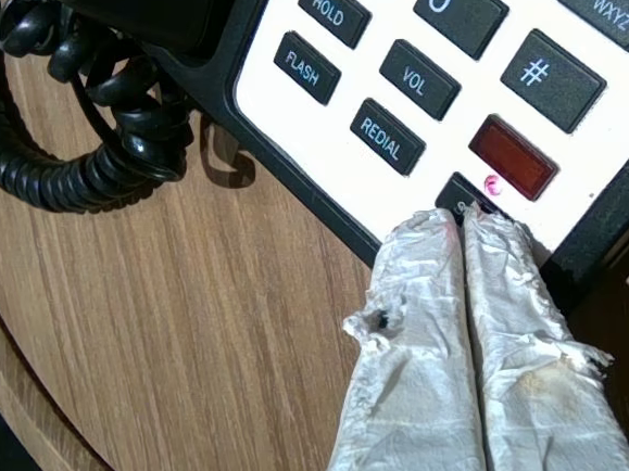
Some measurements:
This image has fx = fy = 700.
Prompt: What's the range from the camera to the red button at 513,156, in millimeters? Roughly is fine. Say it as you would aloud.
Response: One hundred sixteen millimetres.

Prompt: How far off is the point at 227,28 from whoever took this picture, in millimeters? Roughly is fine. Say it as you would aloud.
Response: One hundred forty-nine millimetres.

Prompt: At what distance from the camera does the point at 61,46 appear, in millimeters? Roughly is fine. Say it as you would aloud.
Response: One hundred fifty-five millimetres.

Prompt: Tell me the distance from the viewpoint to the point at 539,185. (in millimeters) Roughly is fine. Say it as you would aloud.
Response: One hundred fourteen millimetres.

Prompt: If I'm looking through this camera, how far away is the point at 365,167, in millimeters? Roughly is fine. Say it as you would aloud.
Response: One hundred thirty-five millimetres.

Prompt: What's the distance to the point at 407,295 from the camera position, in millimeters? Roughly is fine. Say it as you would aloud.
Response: Ninety-seven millimetres.

